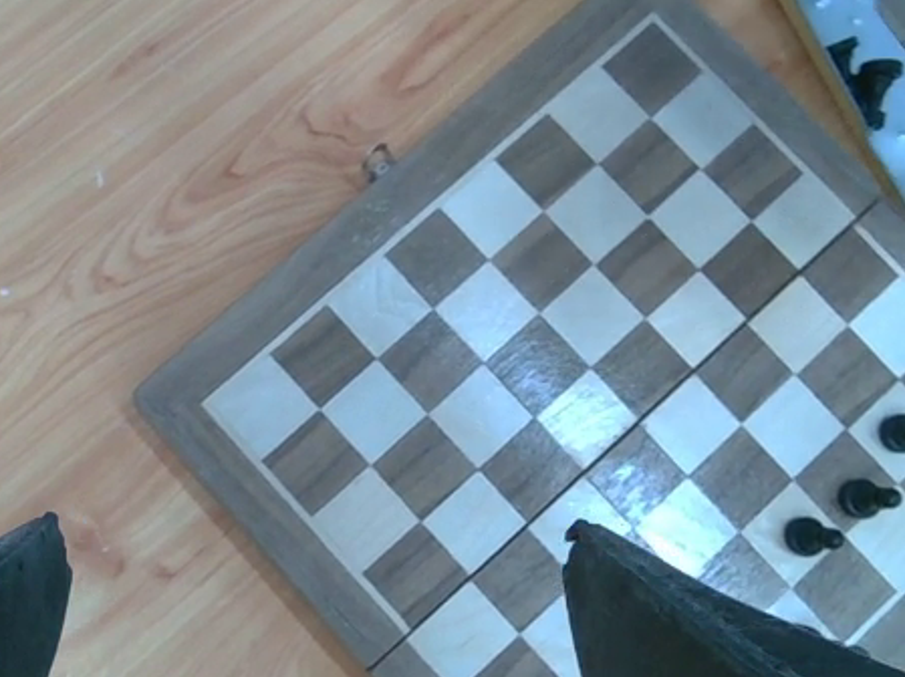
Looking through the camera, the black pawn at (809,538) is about 337 millimeters away.
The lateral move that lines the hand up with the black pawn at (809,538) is 190 millimeters right.
